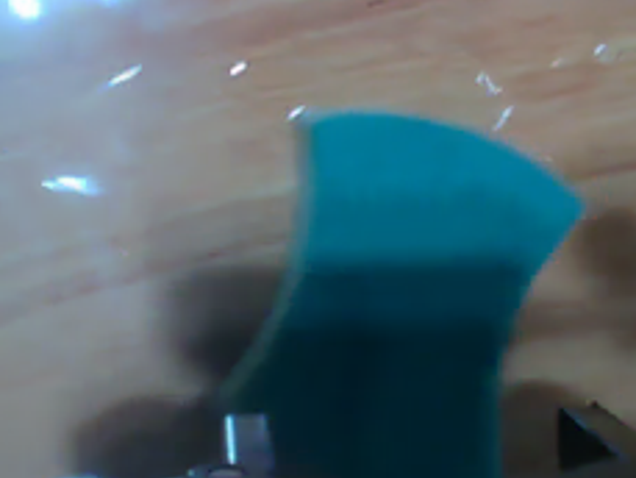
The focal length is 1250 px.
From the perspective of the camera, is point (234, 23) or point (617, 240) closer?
point (234, 23)

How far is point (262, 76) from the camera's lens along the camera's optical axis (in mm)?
328

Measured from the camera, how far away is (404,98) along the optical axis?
1.099 feet

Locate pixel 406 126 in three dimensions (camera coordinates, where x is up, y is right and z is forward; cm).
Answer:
(2.9, 2.3, 32.7)

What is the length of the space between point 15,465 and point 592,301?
0.160 m

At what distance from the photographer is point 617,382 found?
353 mm

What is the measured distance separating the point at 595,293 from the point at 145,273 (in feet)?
0.399

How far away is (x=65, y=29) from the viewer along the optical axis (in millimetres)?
319

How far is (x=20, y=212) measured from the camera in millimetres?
322

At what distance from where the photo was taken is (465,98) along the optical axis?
1.109 ft

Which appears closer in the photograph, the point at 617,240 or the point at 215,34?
the point at 215,34

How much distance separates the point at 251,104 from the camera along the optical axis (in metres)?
0.329

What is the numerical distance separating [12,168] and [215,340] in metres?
0.069

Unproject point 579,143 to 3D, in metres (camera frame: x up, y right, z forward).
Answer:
(0.026, 0.070, 0.345)

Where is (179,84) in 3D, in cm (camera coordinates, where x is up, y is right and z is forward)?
(4.0, -3.6, 32.5)

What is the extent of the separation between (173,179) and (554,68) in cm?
10.6

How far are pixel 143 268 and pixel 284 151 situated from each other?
0.159ft

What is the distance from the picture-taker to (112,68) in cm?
32.2

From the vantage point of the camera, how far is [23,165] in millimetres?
321

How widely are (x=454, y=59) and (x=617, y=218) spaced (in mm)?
62
